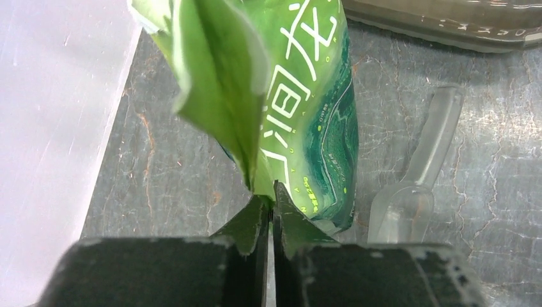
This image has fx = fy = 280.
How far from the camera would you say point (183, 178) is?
436 millimetres
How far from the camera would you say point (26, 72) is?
398 millimetres
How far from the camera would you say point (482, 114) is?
289 millimetres
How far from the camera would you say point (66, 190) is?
489 millimetres
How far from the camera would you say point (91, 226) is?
509 millimetres
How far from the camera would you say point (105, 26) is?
469 millimetres
